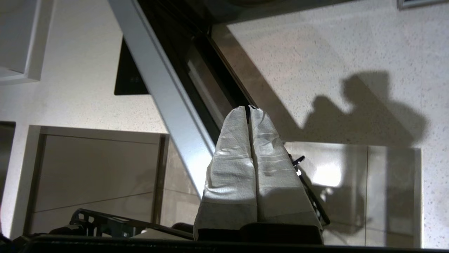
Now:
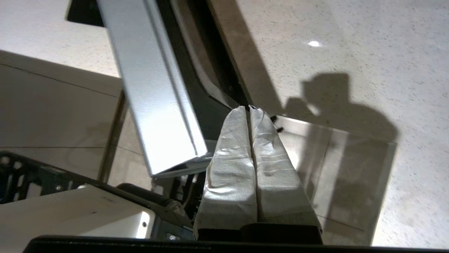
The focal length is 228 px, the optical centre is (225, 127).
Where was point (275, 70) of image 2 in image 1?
[291, 103]
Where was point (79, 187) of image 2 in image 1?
[142, 231]
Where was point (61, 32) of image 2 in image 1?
[112, 104]
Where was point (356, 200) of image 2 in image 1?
[394, 209]
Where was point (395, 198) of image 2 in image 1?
[434, 202]
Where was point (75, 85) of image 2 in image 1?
[122, 140]
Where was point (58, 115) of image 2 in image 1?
[111, 170]
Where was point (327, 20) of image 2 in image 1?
[327, 52]
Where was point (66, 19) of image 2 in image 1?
[114, 93]
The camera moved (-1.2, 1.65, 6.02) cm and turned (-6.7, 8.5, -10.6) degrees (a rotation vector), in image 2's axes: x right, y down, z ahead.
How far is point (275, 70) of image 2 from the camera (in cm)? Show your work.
Same point in image 1: (291, 103)
Lens distortion: small
Without the rotation = (291, 103) rotated by (6.7, -8.5, 10.6) degrees = (262, 86)
Shift in y = 86 - 70 = 16 px
Pixels from centre = 86 - 127 = -41 px
Depth = (focal length × move down - pixels from centre × move ahead) / shift = (228 × 1.65 - (-41) × 6.02) / 16 = (376.2 - (-246.82)) / 16 = 623.02 / 16 = 38.9 cm
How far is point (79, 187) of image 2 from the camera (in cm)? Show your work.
Same point in image 1: (142, 231)
Lens distortion: small
Without the rotation = (142, 231) rotated by (6.7, -8.5, 10.6) degrees = (90, 186)
Shift in x = 90 - 79 = 11 px
Pixels from centre = 90 - 225 = -135 px
Depth = (focal length × move right - pixels from centre × move ahead) / shift = (228 × (-1.2) - (-135) × 6.02) / 11 = (-273.6 - (-812.7)) / 11 = 539.1 / 11 = 49.0 cm
